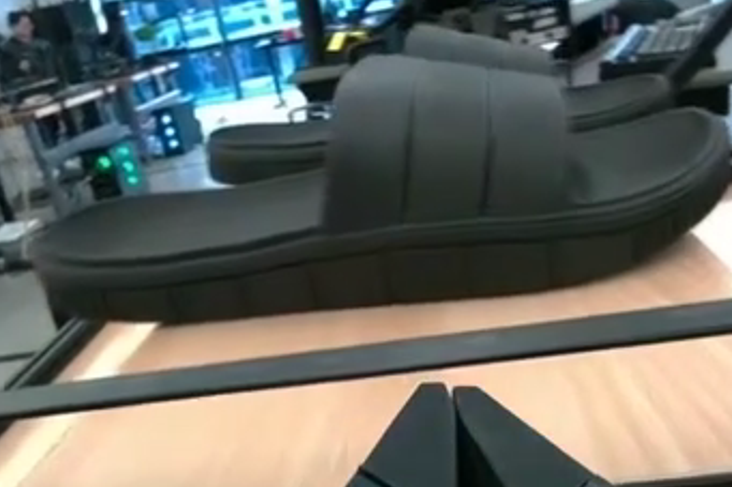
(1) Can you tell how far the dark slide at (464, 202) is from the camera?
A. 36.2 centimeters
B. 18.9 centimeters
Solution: B.
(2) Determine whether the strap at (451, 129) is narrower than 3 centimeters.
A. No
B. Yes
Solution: A.
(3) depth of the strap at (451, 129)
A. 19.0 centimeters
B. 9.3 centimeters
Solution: A.
